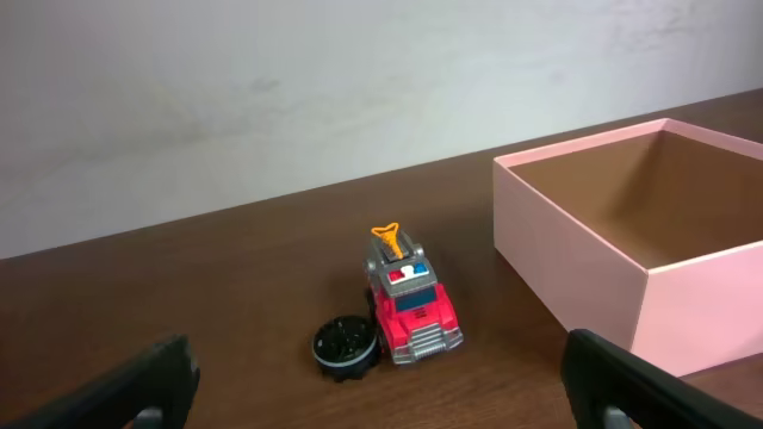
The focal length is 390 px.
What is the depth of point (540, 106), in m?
0.644
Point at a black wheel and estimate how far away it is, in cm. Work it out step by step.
Pixel: (346, 341)
Edges: (314, 353), (379, 342)
Apparent size = √((379 - 314)² + (353 - 342)²) = 66 px
Actual size ≈ 5.2 cm
Distance = focal length × actual size / apparent size = 390 × 5.2 / 66 = 30.7 cm
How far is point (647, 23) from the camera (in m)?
0.613
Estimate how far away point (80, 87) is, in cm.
50.4
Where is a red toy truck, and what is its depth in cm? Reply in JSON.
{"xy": [409, 302], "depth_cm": 28.6}
